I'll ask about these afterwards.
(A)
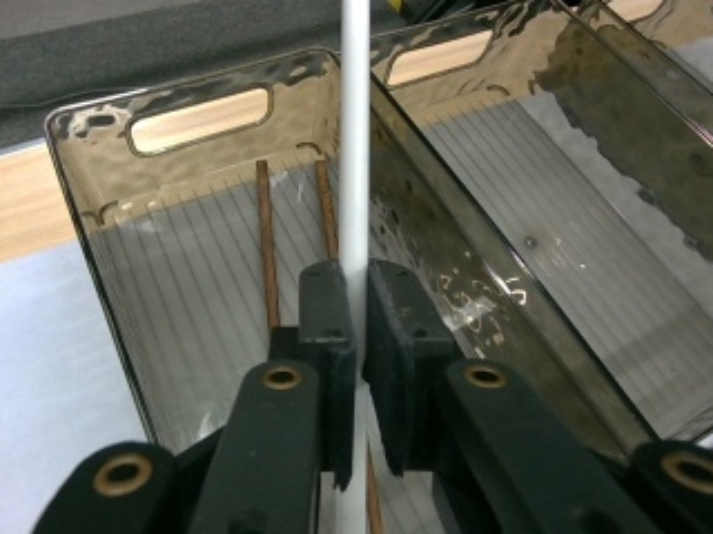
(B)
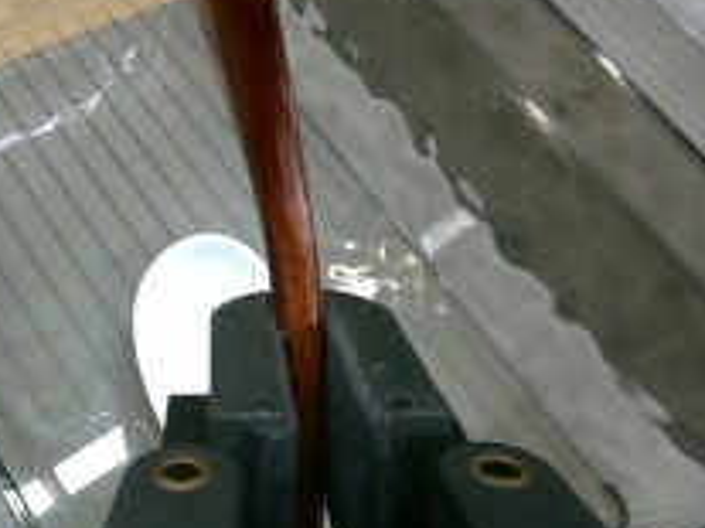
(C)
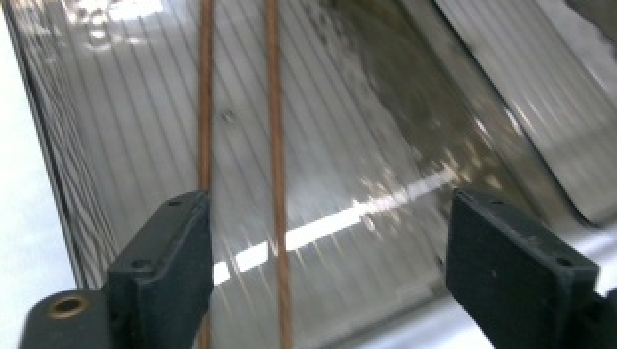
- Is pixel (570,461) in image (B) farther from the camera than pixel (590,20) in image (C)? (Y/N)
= N
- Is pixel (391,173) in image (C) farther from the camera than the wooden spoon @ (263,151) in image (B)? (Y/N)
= Y
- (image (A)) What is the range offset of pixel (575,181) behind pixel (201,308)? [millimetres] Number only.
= 94
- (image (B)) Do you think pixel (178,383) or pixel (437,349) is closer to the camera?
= pixel (178,383)
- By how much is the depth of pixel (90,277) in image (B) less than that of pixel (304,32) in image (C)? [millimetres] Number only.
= 57
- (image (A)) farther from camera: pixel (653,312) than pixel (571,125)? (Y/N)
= N
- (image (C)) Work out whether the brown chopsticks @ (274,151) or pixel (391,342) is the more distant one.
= brown chopsticks @ (274,151)
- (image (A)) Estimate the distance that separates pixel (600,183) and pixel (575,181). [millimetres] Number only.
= 16
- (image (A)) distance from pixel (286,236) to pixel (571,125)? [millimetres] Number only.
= 227
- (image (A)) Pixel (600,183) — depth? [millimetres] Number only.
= 350
